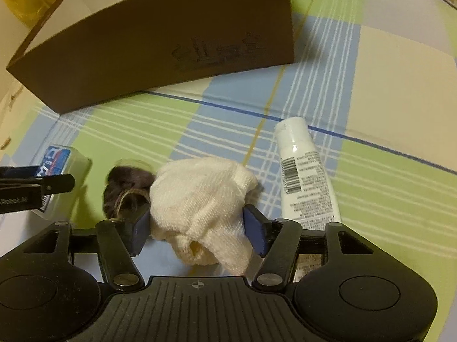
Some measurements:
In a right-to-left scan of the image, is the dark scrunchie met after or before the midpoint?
After
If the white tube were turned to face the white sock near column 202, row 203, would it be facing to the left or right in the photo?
Left
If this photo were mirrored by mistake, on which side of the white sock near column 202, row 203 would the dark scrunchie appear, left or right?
Right
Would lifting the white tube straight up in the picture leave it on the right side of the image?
Yes
